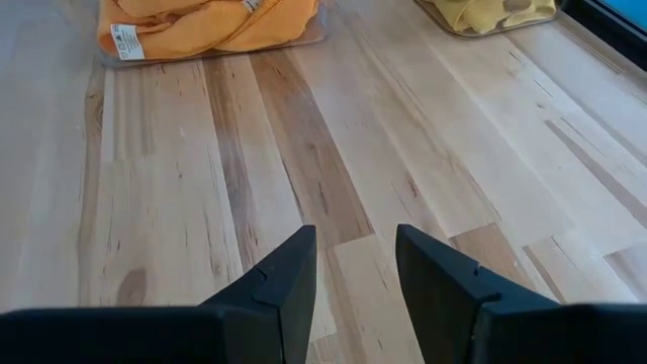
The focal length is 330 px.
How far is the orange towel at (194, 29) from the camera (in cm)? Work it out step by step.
Actual size ≈ 18.4 cm
Edges: (98, 29), (303, 29)
Apparent size = 303 - 98 = 205 px
Depth = focal length · actual size / apparent size = 330 · 18.4 / 205 = 29.6 cm
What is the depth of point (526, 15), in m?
0.335
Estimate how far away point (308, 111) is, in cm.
28.3
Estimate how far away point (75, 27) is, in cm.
34.7
